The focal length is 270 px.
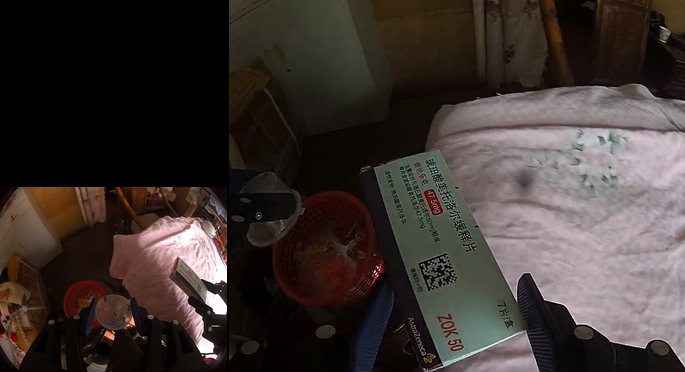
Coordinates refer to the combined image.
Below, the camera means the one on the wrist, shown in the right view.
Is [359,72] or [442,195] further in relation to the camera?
[359,72]

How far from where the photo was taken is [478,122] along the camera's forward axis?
0.236 metres

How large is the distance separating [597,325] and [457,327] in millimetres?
114

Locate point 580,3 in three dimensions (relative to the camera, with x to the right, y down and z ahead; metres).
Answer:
(1.273, -1.938, 2.180)

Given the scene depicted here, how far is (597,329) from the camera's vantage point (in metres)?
0.144

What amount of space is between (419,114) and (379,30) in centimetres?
54.5

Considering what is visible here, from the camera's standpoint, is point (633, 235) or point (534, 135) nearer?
point (633, 235)

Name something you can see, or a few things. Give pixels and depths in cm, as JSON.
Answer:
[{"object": "medicine box", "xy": [439, 255], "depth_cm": 10.8}]

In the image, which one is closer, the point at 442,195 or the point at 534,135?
the point at 442,195

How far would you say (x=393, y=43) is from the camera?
1.384m

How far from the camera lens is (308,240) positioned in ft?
1.474

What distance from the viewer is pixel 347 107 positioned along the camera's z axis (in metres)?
1.277

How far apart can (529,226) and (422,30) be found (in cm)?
148.9

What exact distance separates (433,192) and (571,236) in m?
0.108

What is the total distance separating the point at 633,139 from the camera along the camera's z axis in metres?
0.207

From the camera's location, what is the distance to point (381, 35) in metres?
1.319

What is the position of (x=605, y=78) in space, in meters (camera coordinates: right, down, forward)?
(0.434, -0.324, 0.676)

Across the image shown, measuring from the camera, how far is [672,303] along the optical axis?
14.4cm
